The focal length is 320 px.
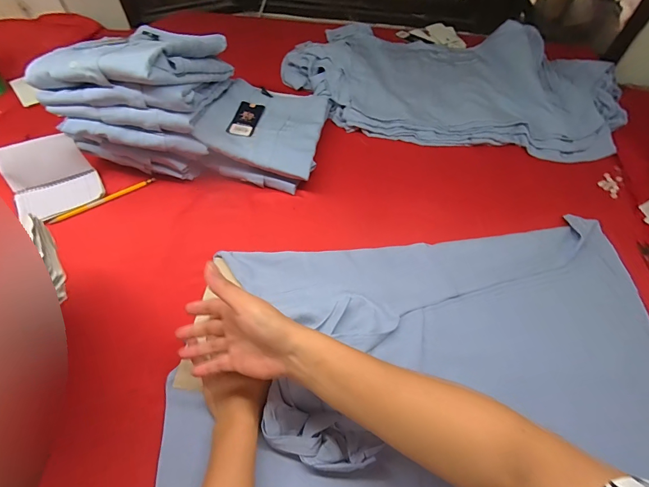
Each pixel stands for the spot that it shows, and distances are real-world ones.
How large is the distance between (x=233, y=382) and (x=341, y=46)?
2.472 ft

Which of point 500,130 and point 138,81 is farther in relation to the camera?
point 500,130

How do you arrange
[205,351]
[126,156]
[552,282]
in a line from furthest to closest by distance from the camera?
[126,156] → [552,282] → [205,351]

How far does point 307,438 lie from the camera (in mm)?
374

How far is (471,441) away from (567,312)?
13.79 inches

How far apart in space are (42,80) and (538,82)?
938 millimetres

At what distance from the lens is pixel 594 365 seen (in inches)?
17.81

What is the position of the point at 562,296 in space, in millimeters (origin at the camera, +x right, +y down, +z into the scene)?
(385, 85, 506)

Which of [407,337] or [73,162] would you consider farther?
[73,162]

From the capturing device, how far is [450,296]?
506 mm

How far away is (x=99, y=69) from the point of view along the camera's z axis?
46.8 cm

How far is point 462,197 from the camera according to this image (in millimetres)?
609

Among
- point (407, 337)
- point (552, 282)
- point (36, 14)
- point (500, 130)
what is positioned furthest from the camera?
point (36, 14)

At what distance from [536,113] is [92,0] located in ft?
4.109

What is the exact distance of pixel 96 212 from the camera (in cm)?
58.3

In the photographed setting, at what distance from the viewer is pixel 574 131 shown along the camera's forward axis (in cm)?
67.7

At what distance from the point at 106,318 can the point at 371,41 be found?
87.6 cm

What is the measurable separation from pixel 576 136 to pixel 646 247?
270mm

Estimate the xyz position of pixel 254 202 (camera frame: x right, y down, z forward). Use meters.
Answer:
(-0.128, -0.075, 0.612)

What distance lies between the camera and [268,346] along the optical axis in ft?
1.004

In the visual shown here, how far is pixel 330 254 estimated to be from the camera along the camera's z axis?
20.95 inches

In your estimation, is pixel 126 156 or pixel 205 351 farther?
pixel 126 156

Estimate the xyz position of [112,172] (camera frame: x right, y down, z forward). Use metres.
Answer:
(-0.406, -0.136, 0.648)
